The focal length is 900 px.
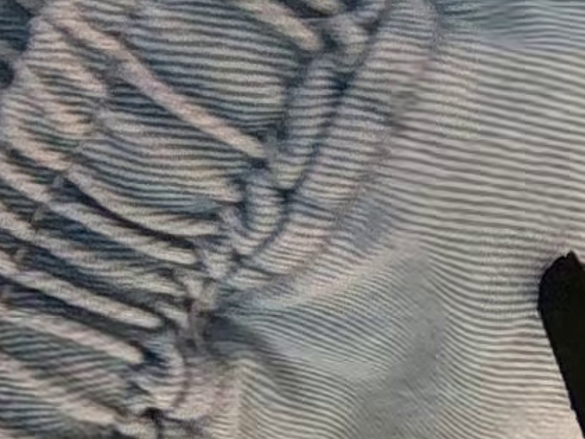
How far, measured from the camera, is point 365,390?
0.137 metres

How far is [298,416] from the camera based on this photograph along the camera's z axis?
0.444 feet

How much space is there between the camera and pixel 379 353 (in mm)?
134

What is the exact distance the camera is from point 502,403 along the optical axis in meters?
0.141
